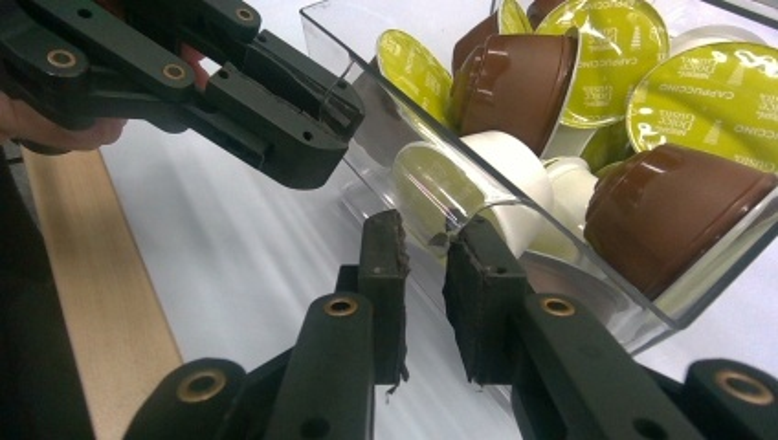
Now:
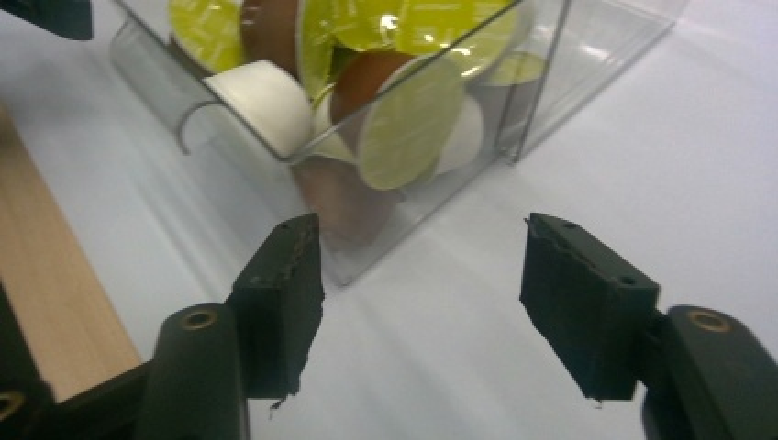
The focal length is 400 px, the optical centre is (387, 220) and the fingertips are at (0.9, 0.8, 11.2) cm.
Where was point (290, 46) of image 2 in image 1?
[543, 125]
